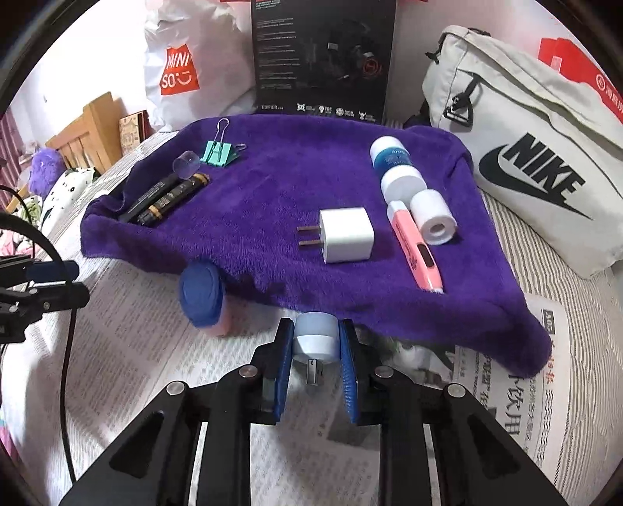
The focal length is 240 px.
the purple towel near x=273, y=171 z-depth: 216 millimeters
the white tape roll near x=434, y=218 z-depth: 143 millimeters
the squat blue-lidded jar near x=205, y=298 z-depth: 103 millimeters
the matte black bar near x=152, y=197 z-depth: 186 millimeters
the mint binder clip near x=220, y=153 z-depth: 222 millimeters
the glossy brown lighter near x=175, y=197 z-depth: 183 millimeters
